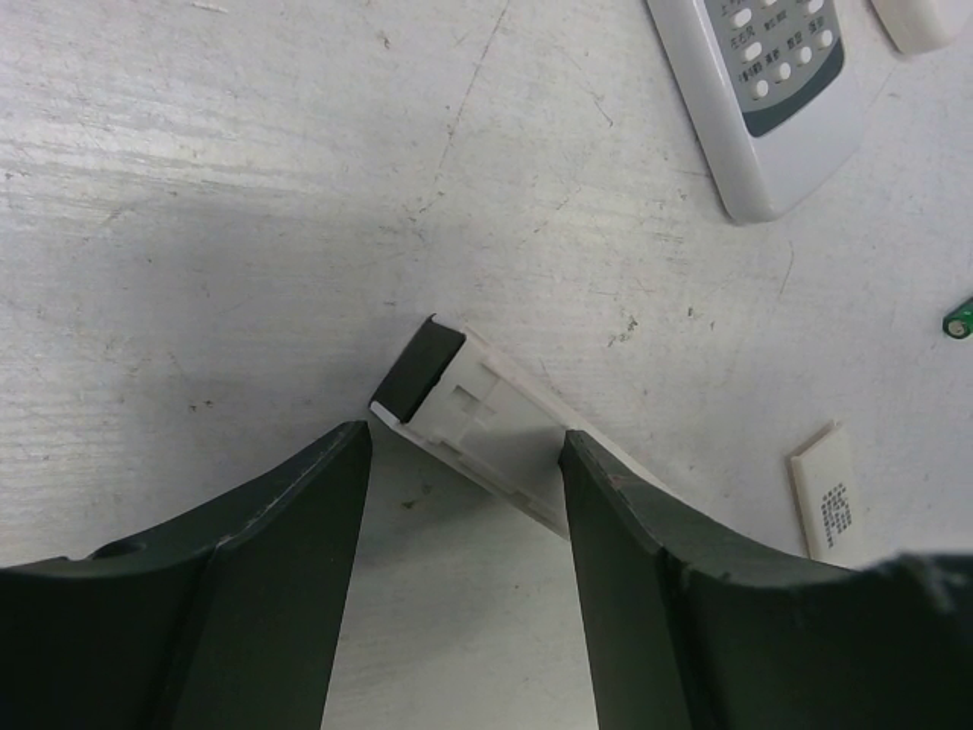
**What lateral offset do the fingertips have to make up to be aligned with the green battery in centimetres?**
20.5 cm to the right

**Which side would I find the white remote near column 765, row 79 on relative to my fingers, left or right?**
right

**After a 5.6 cm push forward along its pointing axis, is the end effector still shy of the green battery? Write 1 for yes and 0 for no.**
1

